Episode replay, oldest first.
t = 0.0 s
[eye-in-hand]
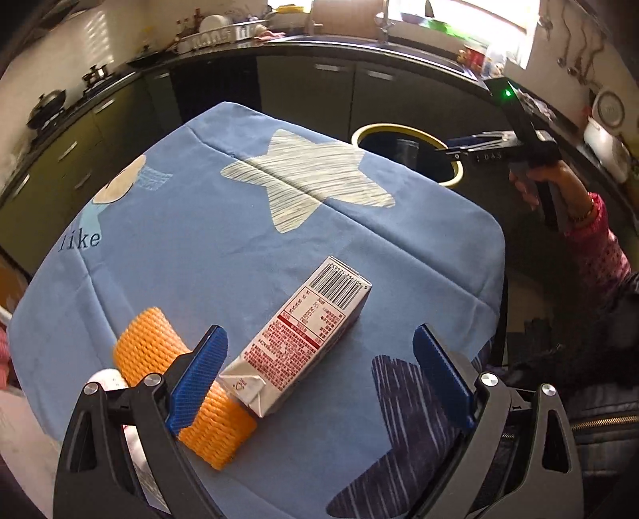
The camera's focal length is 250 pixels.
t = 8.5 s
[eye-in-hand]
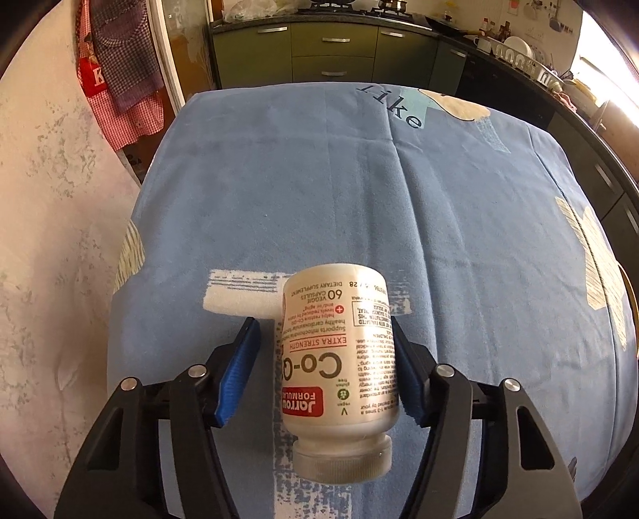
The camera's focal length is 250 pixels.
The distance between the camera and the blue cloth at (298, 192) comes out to 0.173 m.
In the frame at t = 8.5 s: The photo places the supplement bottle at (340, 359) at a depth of 0.076 m.
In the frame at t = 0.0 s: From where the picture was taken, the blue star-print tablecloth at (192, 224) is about 0.258 m away.
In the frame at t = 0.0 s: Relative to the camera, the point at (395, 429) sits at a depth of 0.154 m.
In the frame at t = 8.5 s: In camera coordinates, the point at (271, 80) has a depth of 1.064 m.
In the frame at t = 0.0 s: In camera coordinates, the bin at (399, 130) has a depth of 0.487 m.
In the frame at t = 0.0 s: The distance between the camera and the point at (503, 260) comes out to 0.239 m.
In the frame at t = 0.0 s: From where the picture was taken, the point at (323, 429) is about 0.156 m away.
